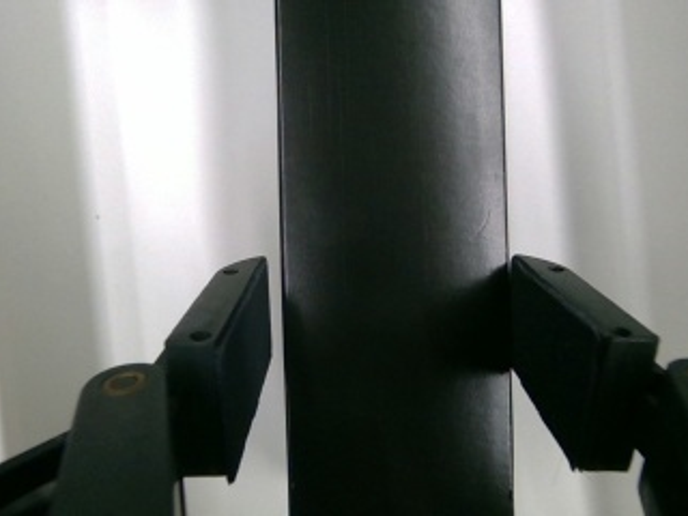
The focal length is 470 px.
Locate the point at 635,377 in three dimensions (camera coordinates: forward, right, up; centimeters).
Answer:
(6.5, 4.1, -1.7)

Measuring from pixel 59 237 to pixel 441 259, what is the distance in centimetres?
11.6

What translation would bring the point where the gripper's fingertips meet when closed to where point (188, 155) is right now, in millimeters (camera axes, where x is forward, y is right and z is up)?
(37, -60, 41)

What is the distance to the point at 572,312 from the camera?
7.1cm

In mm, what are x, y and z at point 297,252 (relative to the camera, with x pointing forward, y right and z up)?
(86, -8, 1)

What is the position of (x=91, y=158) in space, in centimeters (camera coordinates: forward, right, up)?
(14.6, -7.9, 3.1)

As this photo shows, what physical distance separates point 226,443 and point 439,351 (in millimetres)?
40

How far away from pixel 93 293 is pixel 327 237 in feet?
0.319

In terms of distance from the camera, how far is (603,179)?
161mm

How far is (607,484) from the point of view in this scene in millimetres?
163

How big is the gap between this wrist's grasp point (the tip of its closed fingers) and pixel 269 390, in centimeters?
6.0

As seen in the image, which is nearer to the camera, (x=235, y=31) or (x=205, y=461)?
(x=205, y=461)

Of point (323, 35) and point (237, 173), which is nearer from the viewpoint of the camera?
point (323, 35)

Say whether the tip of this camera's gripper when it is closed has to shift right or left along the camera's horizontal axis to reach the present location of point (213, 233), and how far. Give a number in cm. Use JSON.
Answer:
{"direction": "left", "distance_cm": 5.2}

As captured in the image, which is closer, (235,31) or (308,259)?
(308,259)

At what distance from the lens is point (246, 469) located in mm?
152

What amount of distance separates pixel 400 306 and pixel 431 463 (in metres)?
0.029

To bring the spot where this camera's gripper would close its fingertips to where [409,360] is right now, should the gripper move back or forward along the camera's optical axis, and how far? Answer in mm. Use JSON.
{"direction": "back", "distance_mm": 28}

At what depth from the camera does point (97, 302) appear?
14.6 centimetres

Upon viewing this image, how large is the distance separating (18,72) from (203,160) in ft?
0.178

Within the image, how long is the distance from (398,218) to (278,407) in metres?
0.090

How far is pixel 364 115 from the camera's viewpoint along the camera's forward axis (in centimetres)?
8.8

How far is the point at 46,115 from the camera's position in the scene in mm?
139

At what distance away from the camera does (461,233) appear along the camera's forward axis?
0.291 feet

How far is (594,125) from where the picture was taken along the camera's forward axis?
16.0 cm
